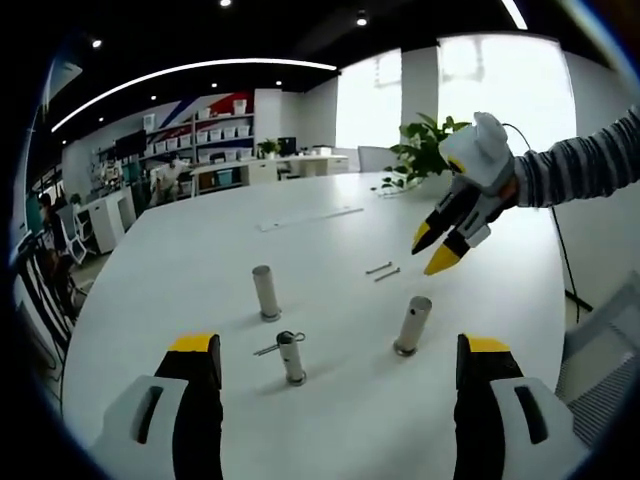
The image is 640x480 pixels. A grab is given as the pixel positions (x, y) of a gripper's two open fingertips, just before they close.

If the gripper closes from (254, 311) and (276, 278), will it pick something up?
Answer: Yes

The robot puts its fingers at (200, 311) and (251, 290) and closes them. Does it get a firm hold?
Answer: No

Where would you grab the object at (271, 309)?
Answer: [[243, 293], [289, 293]]

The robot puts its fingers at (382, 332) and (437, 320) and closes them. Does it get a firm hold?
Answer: Yes

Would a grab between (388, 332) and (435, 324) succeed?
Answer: Yes

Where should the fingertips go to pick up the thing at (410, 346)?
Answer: [[392, 320], [432, 334]]

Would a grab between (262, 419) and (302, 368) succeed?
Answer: No

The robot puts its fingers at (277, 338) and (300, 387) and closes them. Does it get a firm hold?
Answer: Yes

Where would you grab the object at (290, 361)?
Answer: [[275, 387], [309, 340]]

